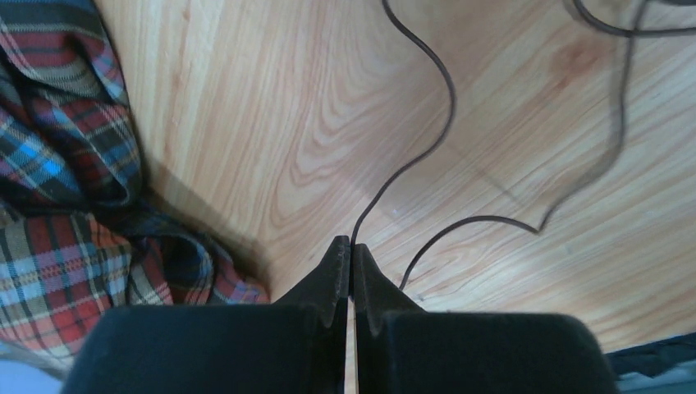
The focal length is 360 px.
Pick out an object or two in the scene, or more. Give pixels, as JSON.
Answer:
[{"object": "dark brown wire", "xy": [415, 160]}]

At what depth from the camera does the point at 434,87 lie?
13.0 cm

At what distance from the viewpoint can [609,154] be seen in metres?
0.118

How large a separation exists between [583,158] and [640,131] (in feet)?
0.056

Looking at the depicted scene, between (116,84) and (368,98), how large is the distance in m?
0.153

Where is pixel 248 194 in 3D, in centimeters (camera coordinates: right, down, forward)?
(-6.4, -0.3, 21.4)

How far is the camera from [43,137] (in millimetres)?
192

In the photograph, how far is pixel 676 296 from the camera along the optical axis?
13.6 cm

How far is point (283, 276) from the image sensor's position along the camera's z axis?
251mm

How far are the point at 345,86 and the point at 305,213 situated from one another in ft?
0.268

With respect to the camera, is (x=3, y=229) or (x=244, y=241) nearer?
(x=3, y=229)

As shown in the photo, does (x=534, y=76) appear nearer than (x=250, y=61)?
Yes

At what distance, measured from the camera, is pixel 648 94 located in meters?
0.104

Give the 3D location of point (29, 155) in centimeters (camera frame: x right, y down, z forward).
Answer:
(-17.6, -2.4, 18.9)

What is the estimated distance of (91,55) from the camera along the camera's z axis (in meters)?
0.182

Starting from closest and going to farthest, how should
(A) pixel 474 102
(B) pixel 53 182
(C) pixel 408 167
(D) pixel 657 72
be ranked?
1. (D) pixel 657 72
2. (A) pixel 474 102
3. (C) pixel 408 167
4. (B) pixel 53 182

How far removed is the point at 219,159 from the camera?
20.6 centimetres
